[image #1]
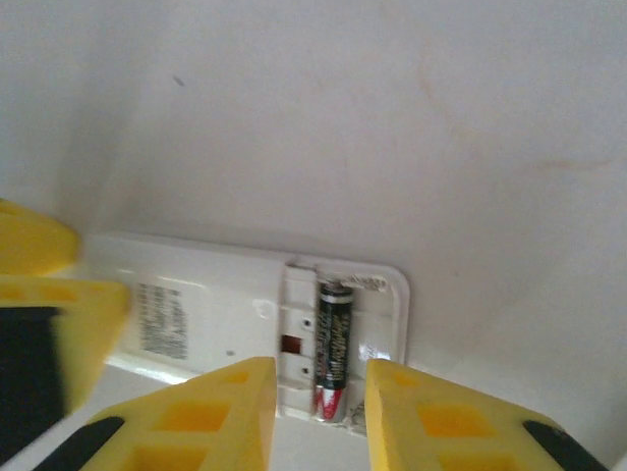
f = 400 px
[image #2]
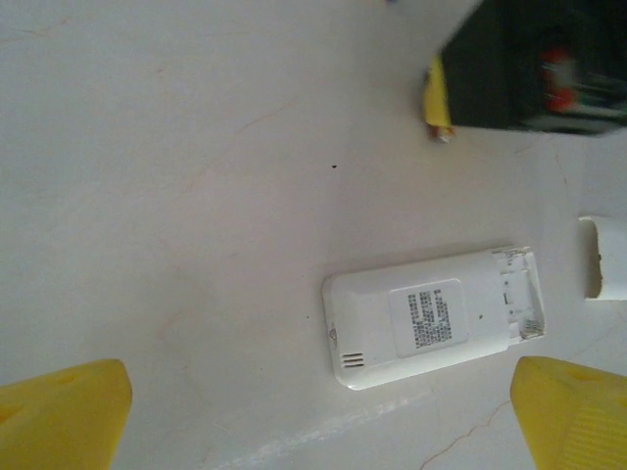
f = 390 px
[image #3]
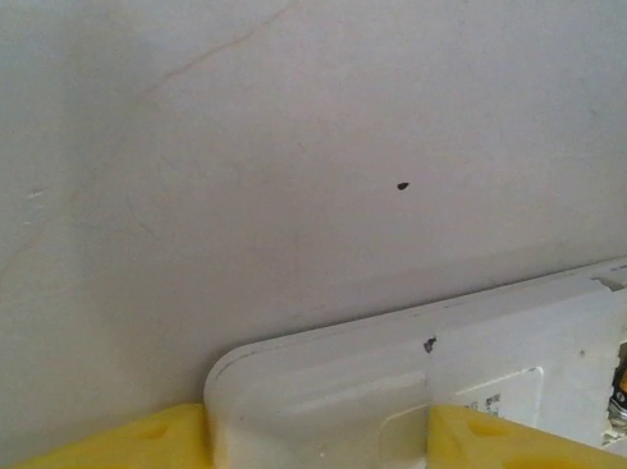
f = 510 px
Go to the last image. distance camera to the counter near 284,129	86 mm.
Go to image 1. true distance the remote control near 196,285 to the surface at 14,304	49 mm.
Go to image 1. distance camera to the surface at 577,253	105 mm.
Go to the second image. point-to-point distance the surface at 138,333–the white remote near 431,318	132 mm.
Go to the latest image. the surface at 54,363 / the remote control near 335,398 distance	46 mm.
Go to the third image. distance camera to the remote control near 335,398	84 mm.
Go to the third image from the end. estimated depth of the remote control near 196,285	132 mm.
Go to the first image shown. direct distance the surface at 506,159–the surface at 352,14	63 mm.
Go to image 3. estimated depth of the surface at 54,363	78 mm.
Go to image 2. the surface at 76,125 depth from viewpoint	162 mm.
